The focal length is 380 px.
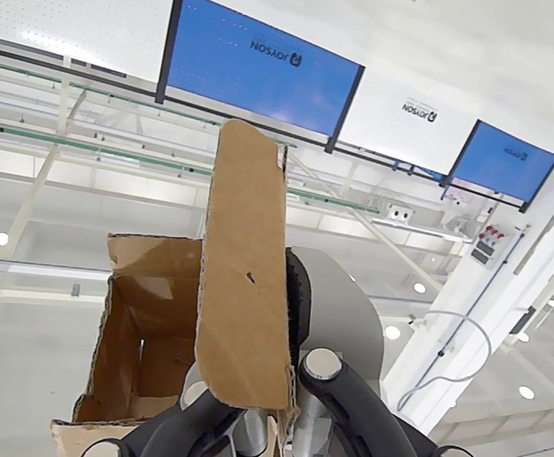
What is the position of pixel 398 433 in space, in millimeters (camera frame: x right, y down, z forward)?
(24, 41, 71)

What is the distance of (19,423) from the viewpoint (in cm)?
306.1

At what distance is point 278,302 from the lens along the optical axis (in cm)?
8.6

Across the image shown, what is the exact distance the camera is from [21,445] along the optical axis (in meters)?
2.962

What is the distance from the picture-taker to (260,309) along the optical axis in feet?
0.277

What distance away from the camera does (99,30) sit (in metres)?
2.164

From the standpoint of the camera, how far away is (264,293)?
0.284ft

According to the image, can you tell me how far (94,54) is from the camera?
7.330ft

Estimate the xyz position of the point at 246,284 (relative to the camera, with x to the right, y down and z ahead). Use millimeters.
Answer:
(-8, 13, 87)

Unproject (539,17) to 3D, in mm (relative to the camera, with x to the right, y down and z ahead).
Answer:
(81, -66, 114)

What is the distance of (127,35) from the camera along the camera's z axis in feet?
7.203

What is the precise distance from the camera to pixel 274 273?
9.0 cm
